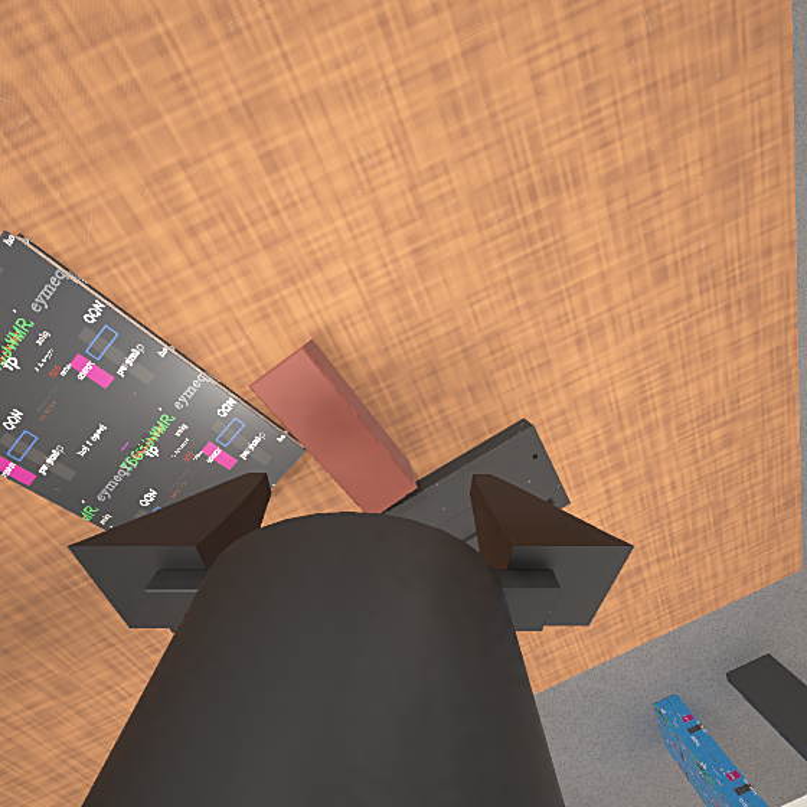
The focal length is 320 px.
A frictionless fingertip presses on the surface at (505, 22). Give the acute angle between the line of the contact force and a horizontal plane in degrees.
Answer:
90
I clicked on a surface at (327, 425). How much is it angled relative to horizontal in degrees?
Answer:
0
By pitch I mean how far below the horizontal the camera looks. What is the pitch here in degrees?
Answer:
71
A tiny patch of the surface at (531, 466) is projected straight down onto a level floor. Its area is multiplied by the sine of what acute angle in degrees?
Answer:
89
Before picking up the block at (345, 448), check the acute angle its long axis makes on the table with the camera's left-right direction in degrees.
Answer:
55
